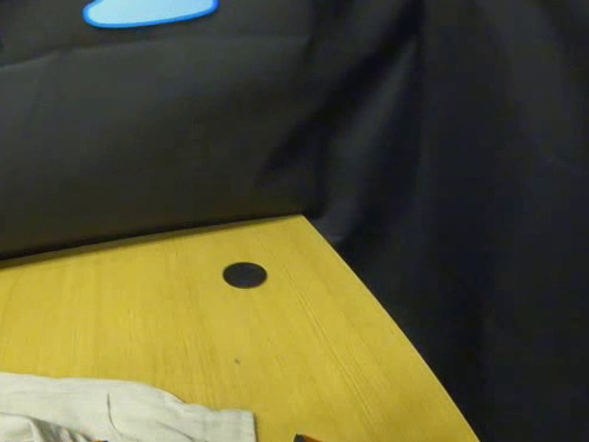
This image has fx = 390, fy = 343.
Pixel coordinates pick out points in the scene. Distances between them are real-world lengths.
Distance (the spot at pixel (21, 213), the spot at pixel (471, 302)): 27.9 in
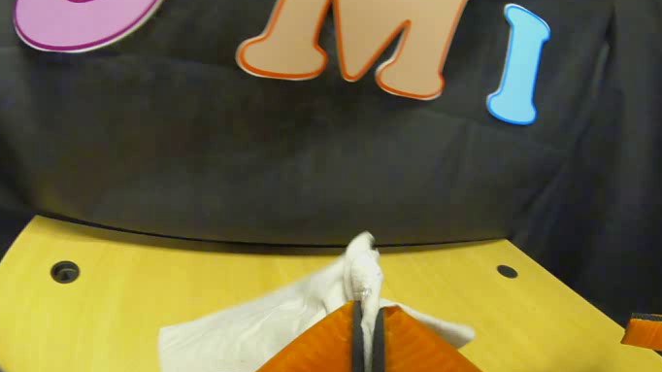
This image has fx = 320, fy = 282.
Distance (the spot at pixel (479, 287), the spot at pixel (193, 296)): 19.1 in
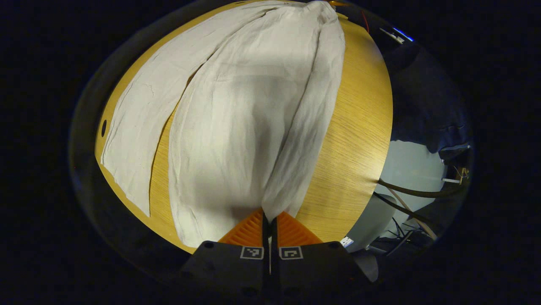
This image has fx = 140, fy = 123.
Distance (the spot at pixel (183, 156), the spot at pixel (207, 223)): 3.8 in
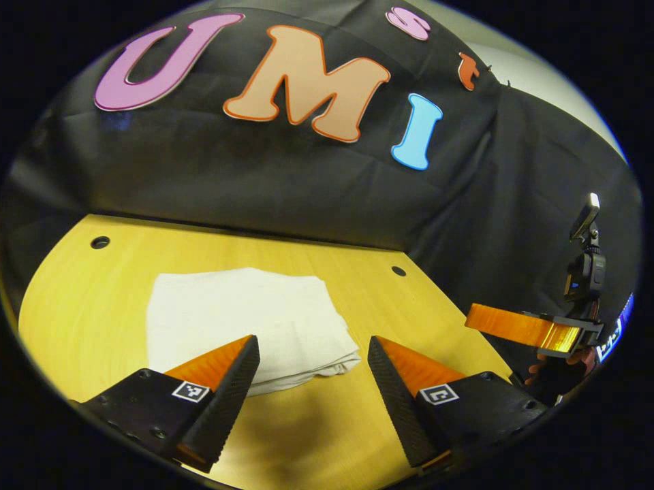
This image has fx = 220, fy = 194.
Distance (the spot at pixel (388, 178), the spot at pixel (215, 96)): 19.4 in
